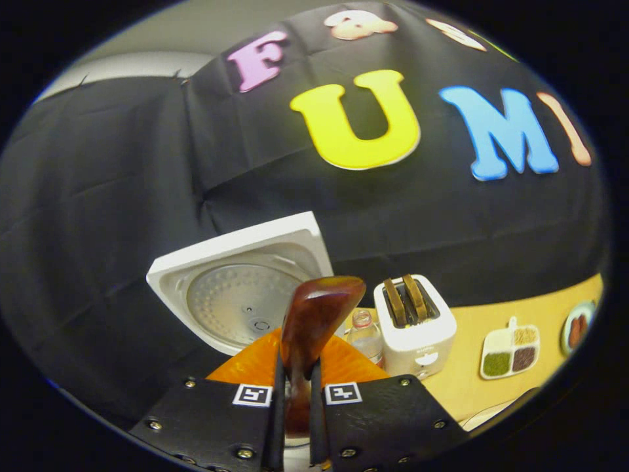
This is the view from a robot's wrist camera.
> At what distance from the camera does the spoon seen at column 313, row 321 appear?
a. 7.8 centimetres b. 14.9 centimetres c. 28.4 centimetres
a
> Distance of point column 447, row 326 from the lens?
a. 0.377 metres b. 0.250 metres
b
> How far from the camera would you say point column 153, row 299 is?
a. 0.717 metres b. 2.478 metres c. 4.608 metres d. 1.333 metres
a
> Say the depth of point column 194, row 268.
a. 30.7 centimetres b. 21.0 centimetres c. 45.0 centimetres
b
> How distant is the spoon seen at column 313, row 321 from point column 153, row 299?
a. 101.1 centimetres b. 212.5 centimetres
a
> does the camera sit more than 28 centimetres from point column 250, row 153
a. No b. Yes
b
